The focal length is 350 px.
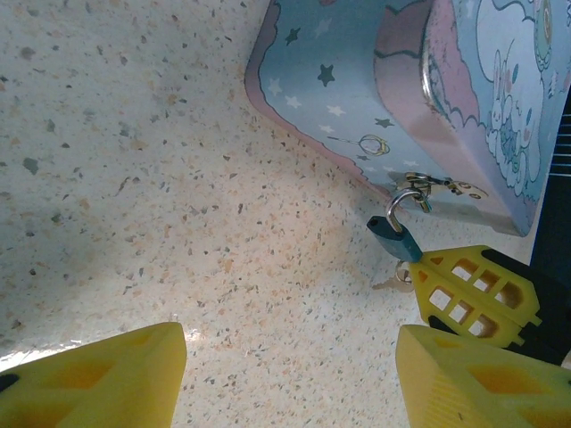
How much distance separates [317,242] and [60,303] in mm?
117

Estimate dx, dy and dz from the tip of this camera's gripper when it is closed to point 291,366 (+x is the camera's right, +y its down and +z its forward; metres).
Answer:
(0.002, 0.047, 0.092)

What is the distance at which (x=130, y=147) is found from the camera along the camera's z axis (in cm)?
11.1

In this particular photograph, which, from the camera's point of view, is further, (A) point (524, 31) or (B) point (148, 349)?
(A) point (524, 31)

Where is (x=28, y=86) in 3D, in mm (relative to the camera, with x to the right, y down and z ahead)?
(-68, -33, 90)

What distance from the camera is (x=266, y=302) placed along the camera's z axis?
16.5 centimetres

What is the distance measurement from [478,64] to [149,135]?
10.6 cm

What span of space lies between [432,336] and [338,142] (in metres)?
0.086

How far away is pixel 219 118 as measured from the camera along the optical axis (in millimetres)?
131

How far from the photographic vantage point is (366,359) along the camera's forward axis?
0.795 ft

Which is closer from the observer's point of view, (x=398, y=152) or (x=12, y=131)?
(x=12, y=131)

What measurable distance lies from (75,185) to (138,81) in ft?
0.123

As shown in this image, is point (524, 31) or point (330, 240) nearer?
point (524, 31)

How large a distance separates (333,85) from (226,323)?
10.5 cm

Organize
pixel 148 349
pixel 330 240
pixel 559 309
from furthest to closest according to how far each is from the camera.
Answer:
1. pixel 330 240
2. pixel 559 309
3. pixel 148 349

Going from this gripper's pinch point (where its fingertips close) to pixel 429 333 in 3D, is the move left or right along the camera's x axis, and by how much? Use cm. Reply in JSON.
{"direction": "right", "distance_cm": 3.3}

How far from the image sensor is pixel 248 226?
150 millimetres

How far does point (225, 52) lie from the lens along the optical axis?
0.422ft

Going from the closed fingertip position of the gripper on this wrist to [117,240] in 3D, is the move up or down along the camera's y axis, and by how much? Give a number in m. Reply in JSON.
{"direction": "up", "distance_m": 0.026}

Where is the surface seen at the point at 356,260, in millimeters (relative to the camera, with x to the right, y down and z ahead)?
(43, 29, 213)

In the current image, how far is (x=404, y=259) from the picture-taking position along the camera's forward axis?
0.194m

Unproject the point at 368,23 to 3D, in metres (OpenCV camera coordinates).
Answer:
(0.023, -0.053, 0.097)

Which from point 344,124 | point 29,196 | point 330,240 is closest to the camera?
point 29,196

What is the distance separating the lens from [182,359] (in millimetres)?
93

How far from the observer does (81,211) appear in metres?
0.104

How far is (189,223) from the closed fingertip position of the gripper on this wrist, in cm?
6.0
